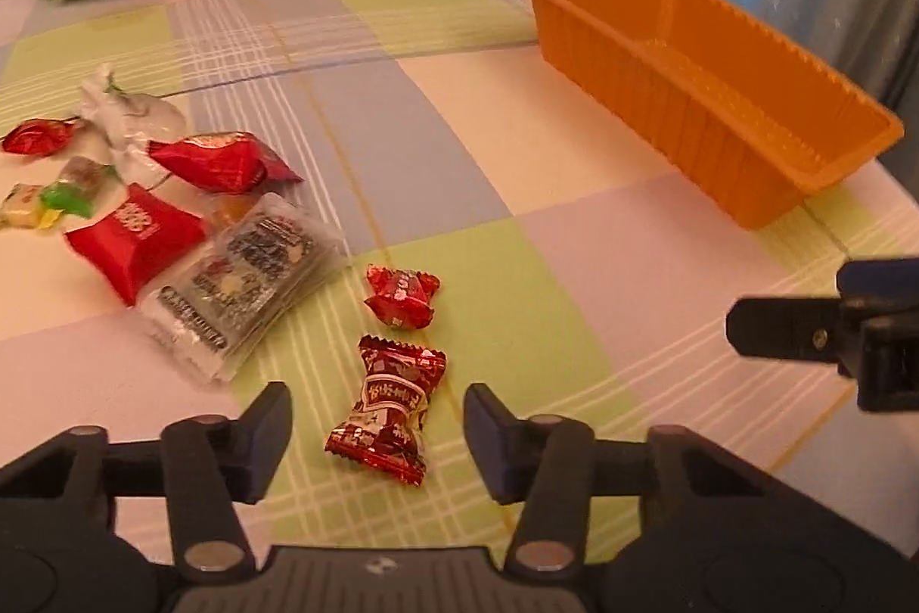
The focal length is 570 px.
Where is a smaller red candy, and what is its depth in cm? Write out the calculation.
Pixel: (401, 295)
Edges: (371, 294), (431, 303)
Size in pixels = √((431 - 371)² + (303 - 294)²) = 61 px
True size ≈ 2.4 cm
Distance = focal length × true size / size in pixels = 570 × 2.4 / 61 = 22.4 cm
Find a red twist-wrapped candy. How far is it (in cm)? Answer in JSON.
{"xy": [386, 410], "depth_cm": 18.6}
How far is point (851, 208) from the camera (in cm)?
31.0
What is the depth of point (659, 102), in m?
0.303
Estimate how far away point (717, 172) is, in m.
0.284
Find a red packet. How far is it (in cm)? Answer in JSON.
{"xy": [135, 240], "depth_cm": 22.2}
